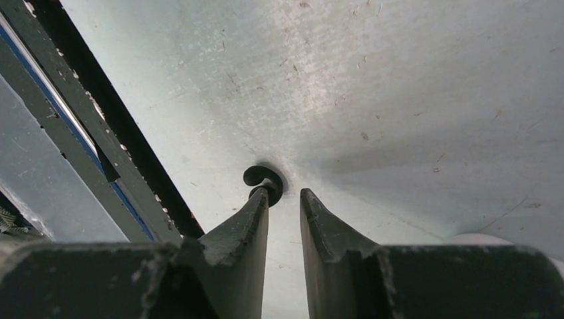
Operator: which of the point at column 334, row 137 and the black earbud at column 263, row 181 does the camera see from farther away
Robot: the black earbud at column 263, row 181
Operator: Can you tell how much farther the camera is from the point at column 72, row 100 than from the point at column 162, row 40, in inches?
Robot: 3 inches
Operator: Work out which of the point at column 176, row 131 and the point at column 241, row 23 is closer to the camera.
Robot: the point at column 241, row 23
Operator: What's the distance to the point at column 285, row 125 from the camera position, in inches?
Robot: 6 inches
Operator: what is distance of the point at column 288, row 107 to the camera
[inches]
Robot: 6 inches
